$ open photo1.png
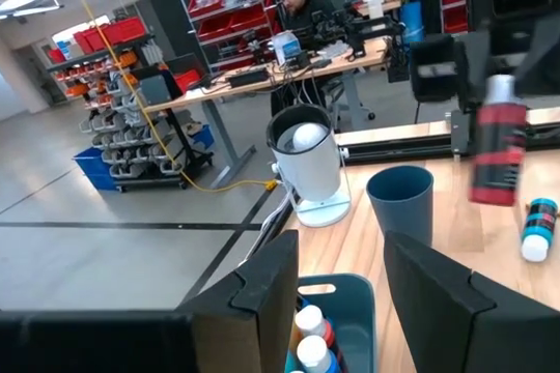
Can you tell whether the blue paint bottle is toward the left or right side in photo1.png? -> Right
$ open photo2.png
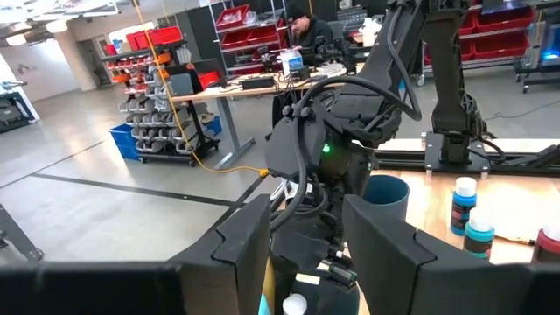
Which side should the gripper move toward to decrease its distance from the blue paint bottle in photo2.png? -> Right
